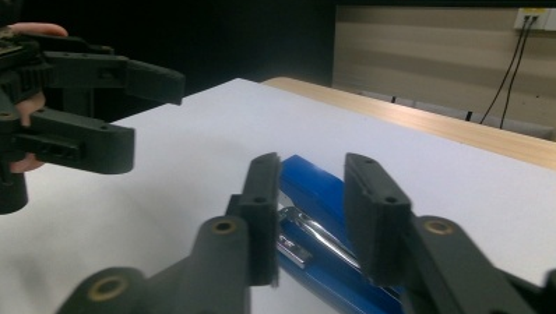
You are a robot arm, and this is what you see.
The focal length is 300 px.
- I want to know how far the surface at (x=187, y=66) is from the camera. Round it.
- The camera is 81 cm from the surface at (x=187, y=66).
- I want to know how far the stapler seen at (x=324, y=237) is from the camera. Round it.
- The camera is 19 cm from the stapler seen at (x=324, y=237).
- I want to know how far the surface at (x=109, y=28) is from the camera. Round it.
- The camera is 65 cm from the surface at (x=109, y=28).
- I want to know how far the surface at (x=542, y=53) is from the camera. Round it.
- The camera is 104 cm from the surface at (x=542, y=53).
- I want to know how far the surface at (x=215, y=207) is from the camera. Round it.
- The camera is 26 cm from the surface at (x=215, y=207).
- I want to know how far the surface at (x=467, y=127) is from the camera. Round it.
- The camera is 38 cm from the surface at (x=467, y=127).
